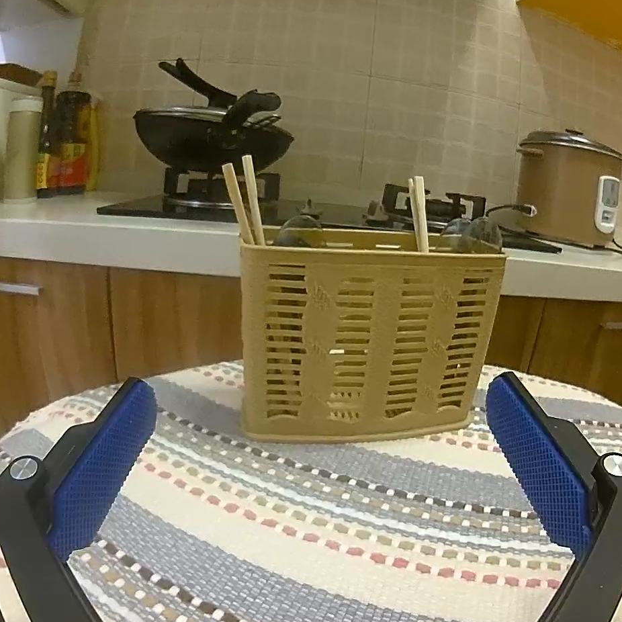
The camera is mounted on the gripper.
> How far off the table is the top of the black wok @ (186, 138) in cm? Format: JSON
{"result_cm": 26.0}
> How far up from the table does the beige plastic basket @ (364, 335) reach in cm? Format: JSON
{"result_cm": 14.0}
